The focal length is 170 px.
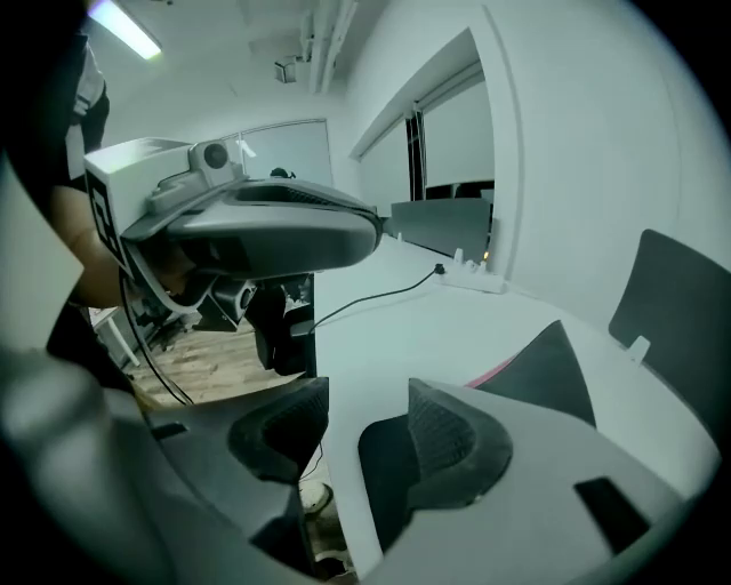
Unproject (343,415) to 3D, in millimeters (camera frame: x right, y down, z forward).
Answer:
(-31, 166, 202)

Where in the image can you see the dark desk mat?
(549, 370)

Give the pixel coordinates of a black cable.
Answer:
(378, 296)

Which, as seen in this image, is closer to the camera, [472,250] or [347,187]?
[472,250]

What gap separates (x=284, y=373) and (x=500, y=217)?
1.071m

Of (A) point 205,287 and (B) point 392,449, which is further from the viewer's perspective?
(B) point 392,449

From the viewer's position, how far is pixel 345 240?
0.323 feet

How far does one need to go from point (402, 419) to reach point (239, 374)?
5.239ft

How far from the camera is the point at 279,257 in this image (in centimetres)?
9.5

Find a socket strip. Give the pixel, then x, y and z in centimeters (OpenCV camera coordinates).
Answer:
[475,273], at (33.8, -5.6, 48.1)

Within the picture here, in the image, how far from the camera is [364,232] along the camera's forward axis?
0.100 meters

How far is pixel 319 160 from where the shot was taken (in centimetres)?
198.2

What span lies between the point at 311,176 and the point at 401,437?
269.2 centimetres

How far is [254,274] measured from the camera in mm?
97

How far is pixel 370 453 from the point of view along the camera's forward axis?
154mm

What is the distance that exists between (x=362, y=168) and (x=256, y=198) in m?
2.457

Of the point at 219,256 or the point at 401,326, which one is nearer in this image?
the point at 219,256

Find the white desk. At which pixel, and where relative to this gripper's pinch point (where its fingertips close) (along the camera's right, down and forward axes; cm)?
(457,331), offset (19.0, 2.8, 21.3)

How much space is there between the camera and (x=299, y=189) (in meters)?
0.115

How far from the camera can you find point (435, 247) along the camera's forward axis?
0.798m

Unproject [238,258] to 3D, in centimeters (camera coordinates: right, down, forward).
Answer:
(-7.6, -2.0, 8.8)
